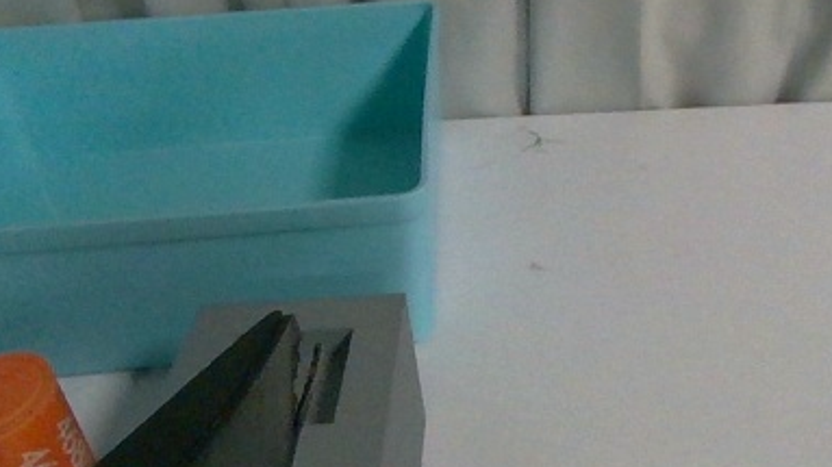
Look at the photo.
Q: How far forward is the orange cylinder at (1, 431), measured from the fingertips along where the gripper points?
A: Approximately 13.9cm.
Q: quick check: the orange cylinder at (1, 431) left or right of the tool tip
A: Should be left.
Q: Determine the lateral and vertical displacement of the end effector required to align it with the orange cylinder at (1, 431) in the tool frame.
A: The gripper should go 20.8cm to the left and 18.5cm down.
